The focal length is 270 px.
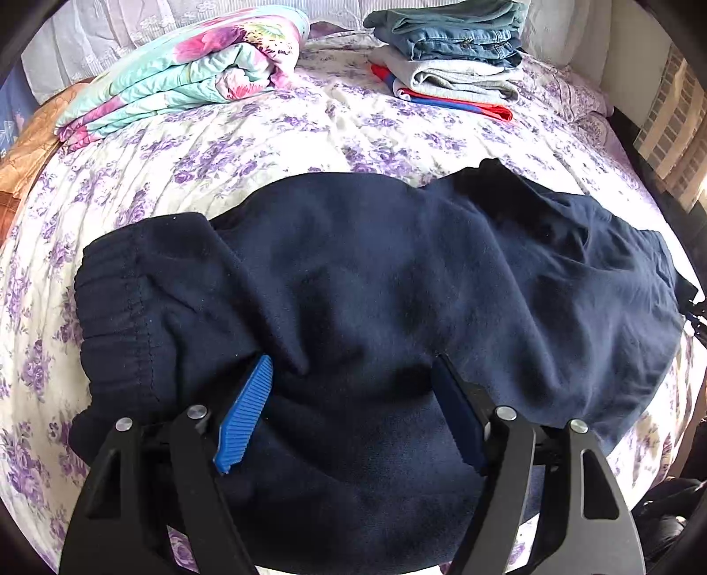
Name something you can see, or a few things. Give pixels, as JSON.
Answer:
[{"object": "folded flowered blanket", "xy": [185, 71]}]

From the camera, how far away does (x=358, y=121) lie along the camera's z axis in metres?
0.258

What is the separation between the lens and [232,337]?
102 mm

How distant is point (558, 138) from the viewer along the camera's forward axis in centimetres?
36.1

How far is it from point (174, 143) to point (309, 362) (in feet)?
0.870

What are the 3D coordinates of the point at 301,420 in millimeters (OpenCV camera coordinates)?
(-20, 51, 98)

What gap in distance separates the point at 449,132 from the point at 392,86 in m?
0.140

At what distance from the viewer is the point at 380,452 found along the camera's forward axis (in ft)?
0.292

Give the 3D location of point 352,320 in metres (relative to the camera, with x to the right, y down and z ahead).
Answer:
(0.000, 0.012, 0.106)

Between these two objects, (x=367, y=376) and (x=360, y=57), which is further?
(x=360, y=57)

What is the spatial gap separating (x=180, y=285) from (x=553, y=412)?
0.634 feet

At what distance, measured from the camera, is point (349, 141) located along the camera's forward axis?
228 mm

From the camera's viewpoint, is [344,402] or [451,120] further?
[451,120]

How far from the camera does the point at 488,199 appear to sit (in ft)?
0.562

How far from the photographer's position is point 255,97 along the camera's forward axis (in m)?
0.260

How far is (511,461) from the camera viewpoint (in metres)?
0.050

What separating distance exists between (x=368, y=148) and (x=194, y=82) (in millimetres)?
264

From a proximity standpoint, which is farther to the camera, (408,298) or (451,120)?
(451,120)
